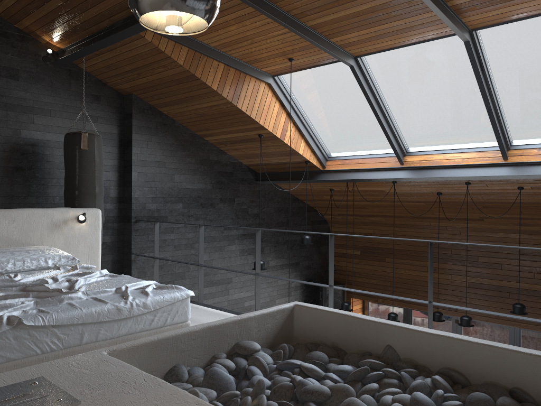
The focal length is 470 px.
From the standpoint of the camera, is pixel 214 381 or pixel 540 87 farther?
pixel 540 87

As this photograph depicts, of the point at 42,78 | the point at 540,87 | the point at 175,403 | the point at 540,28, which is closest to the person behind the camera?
the point at 175,403

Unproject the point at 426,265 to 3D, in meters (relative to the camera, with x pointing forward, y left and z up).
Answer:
(8.37, -2.79, -1.14)

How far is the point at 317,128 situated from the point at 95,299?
4.84 meters

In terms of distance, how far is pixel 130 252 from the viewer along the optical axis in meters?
6.40

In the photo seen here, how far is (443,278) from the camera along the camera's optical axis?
26.8 ft

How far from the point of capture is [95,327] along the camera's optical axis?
2529 millimetres

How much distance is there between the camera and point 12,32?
5.41 meters

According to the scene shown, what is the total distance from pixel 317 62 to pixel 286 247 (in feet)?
13.0

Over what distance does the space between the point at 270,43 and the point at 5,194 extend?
11.4 ft

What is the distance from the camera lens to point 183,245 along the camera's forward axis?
23.0 ft

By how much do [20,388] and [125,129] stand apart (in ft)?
17.4

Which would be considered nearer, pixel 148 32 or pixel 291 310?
pixel 291 310

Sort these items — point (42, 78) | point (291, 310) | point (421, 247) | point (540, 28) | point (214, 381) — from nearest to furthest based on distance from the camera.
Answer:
point (214, 381), point (291, 310), point (540, 28), point (42, 78), point (421, 247)

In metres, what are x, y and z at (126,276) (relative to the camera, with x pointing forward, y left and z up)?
(3.47, 1.07, -0.55)

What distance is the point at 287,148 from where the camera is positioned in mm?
6760

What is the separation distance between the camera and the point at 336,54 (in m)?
5.18

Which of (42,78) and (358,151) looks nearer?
(42,78)

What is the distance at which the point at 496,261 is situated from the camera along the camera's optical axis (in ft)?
24.8

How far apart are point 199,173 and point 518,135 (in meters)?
4.35

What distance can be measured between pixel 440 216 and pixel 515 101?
3039 millimetres

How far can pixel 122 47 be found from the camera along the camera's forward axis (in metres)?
5.24

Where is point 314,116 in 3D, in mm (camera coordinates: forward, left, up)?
(6729, -634, 1234)
